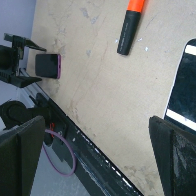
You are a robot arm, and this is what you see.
(1) How far are you from the marker at <128, 26>? Measure from the fingertips. In cm, please. Return JSON.
Solution: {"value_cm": 21.2}
